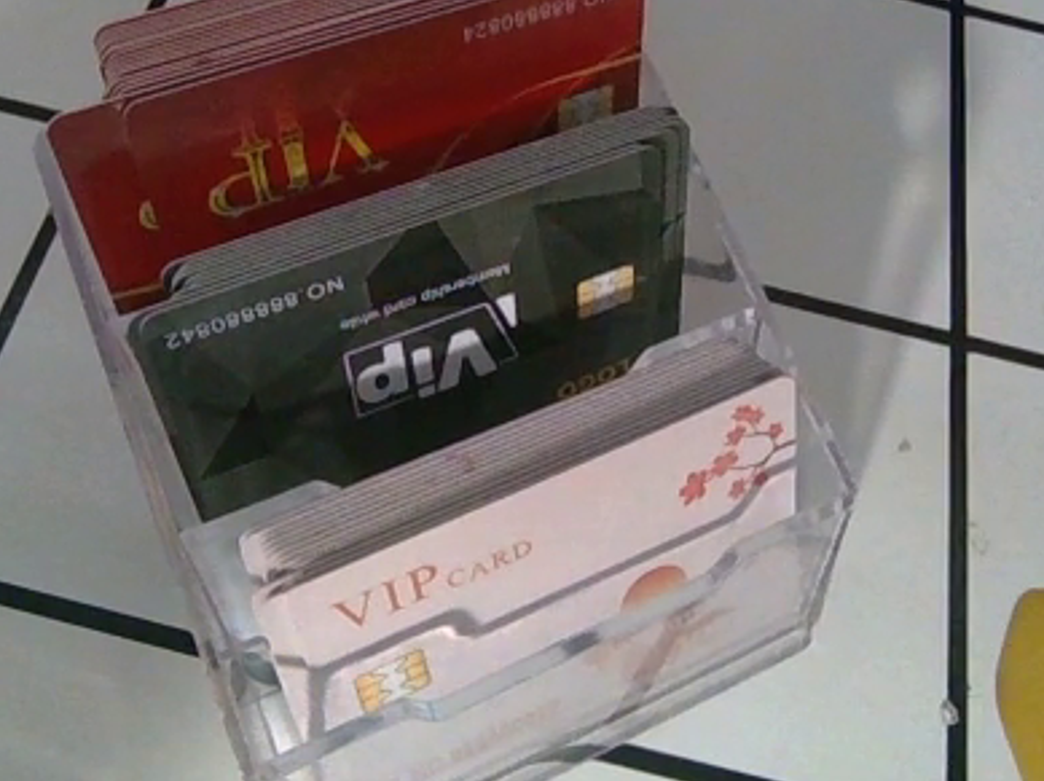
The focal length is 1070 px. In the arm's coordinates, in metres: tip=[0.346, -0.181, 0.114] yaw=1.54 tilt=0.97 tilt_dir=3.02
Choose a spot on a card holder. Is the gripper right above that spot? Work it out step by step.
Card holder: at (599, 664)
Going straight down, the gripper lands at: (405, 721)
Gap right in the picture ~ 0.032 m
Gap up in the picture ~ 0.010 m
Picture right, in the arm's axes = (cos(yaw), sin(yaw)) = (cos(1.54), sin(1.54)) = (0.031, 1.000)
Picture up, in the arm's axes = (-sin(yaw), cos(yaw)) = (-1.000, 0.031)
Move = gap right * picture right + gap up * picture up = 0.032 * (0.031, 1.000) + 0.010 * (-1.000, 0.031) = (-0.009, 0.032) m
Target = tip + move = (0.346, -0.181) + (-0.009, 0.032) = (0.337, -0.149) m
Distance to move = sqrt((-0.009)**2 + 0.032**2) = 0.033 m
Lined up (within 0.02 m)? 0.033 >= 0.02, so no
